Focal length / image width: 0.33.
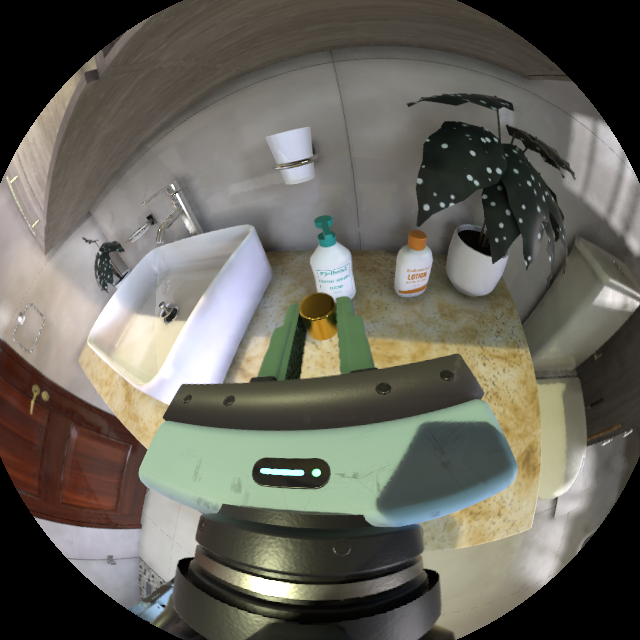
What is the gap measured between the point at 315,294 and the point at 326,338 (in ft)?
0.10

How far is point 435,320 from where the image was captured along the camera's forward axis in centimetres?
33.4

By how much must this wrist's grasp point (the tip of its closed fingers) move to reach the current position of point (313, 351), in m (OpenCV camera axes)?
(-0.012, 0.058, 0.193)

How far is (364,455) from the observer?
0.04 metres

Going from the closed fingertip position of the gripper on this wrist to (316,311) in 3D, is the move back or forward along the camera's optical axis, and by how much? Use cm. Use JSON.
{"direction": "back", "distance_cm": 2.2}

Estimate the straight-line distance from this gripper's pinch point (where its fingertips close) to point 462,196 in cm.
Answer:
19.2

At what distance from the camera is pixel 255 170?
36.7 cm

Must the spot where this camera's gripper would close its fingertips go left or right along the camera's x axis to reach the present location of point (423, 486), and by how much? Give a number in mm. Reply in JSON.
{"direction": "right", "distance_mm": 21}

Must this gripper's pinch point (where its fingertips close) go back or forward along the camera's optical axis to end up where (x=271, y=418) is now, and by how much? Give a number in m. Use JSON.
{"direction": "back", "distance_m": 0.097}

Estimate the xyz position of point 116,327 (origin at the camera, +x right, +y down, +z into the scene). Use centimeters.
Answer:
(-64.5, 2.4, 44.1)

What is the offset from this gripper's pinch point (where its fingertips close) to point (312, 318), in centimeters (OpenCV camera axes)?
(-0.5, 0.5, -2.5)

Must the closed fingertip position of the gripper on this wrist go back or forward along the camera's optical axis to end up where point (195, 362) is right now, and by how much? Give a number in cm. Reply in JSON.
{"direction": "forward", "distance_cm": 11.9}

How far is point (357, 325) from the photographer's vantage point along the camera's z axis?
0.11m

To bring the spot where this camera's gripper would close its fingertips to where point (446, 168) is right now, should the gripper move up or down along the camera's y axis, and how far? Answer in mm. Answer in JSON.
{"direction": "up", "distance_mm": 151}

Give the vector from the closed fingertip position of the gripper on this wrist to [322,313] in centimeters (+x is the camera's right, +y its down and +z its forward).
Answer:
(0.1, 0.2, -2.4)

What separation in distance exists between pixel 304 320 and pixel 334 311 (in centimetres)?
2.0

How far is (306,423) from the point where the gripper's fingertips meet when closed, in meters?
0.11

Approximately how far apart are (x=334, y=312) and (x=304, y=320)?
0.065 feet

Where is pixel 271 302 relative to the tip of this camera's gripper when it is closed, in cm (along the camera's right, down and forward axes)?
(-10.3, -3.1, 28.1)

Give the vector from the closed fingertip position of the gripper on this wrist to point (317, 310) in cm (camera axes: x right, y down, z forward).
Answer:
(-0.2, 0.0, -2.2)
